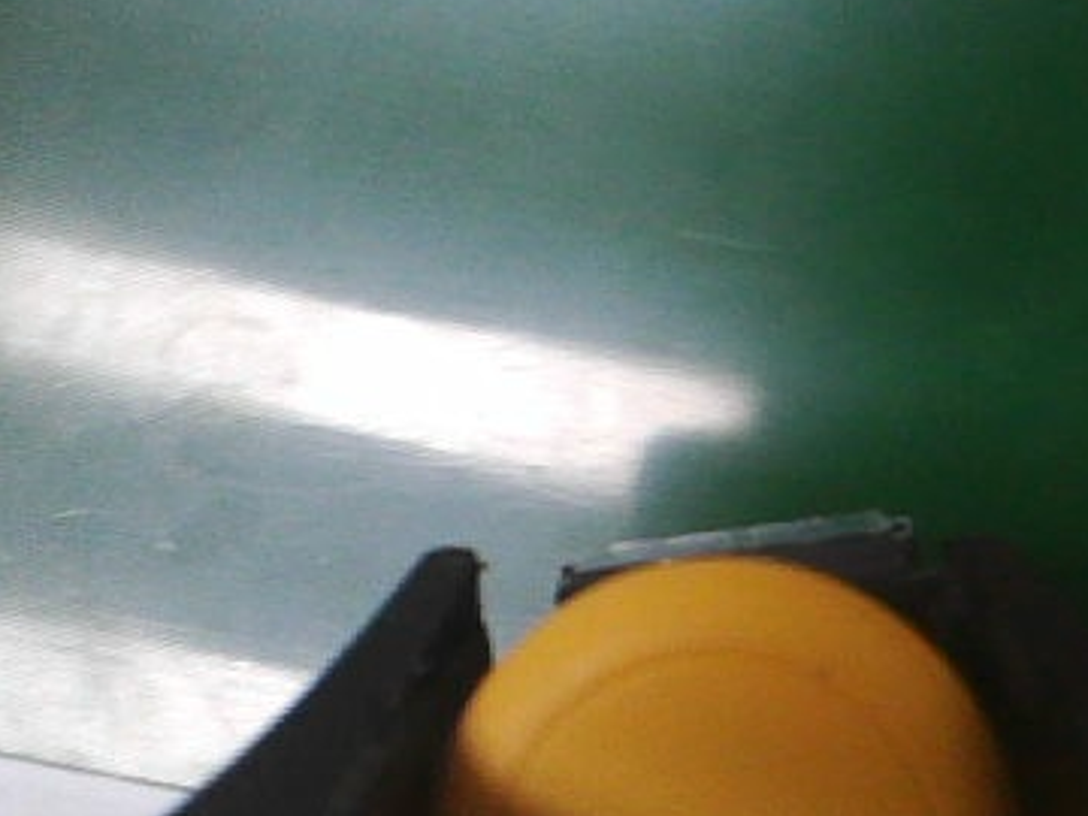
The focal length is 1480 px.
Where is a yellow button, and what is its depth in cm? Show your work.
Pixel: (729, 796)
Edge pixels: (445, 787), (1007, 787)
Size in the image = 1007 − 445 = 562 px
Physical size ≈ 3.4 cm
Depth = focal length × physical size / size in the image = 1480 × 3.4 / 562 = 9.0 cm
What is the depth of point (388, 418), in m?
0.232
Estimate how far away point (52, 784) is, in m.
0.297
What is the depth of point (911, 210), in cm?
23.4
